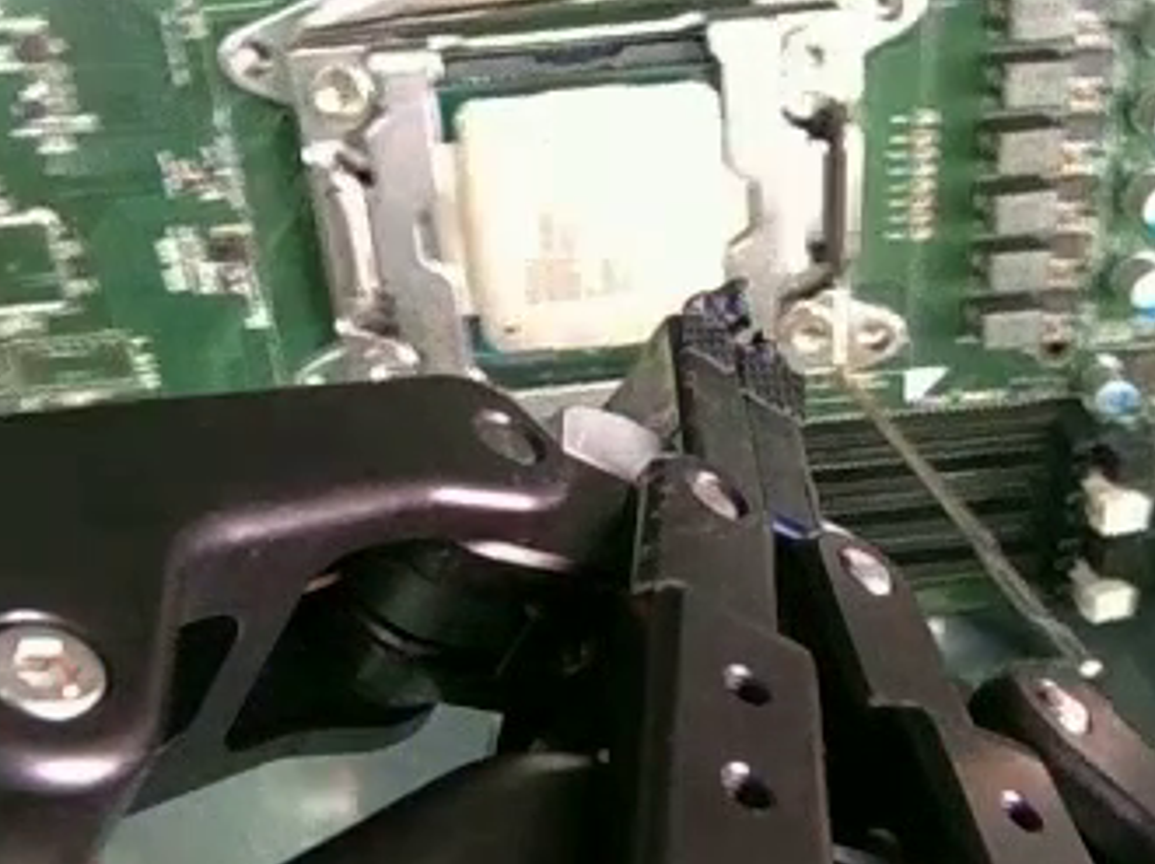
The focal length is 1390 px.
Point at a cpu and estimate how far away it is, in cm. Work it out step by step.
Location: (593, 225)
Edges: (458, 225), (745, 210)
Size in the image = √((745 − 458)² + (225 − 210)²) = 287 px
Real size ≈ 4.4 cm
Depth = focal length × real size ÷ size in the image = 1390 × 4.4 ÷ 287 = 21.3 cm
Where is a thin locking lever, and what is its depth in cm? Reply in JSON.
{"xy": [985, 550], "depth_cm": 25.3}
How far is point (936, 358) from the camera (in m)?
0.239
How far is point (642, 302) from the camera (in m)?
0.222
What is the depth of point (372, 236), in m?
0.214
